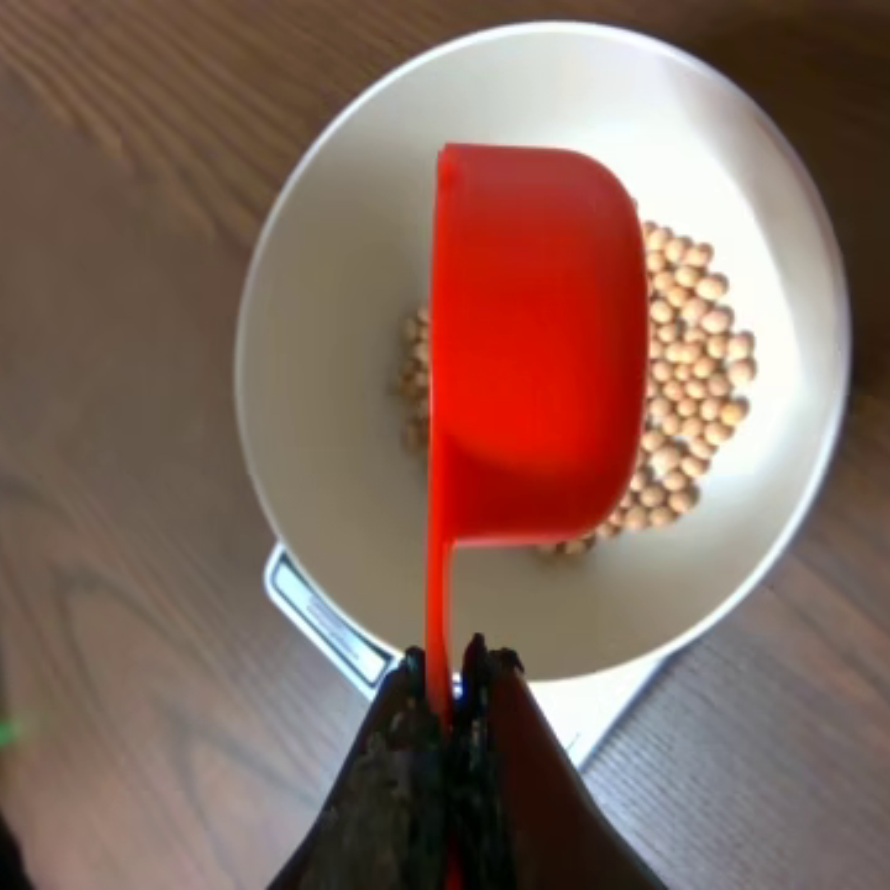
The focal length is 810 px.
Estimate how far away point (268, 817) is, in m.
0.375
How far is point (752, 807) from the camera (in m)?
0.268
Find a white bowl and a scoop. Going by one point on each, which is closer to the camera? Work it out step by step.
White bowl: pixel (562, 85), depth ≈ 21.2 cm
Scoop: pixel (540, 263), depth ≈ 9.2 cm
Compare the depths: 9.2 < 21.2
Answer: scoop
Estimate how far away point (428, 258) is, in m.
0.270
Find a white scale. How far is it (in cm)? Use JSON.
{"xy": [582, 705], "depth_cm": 27.4}
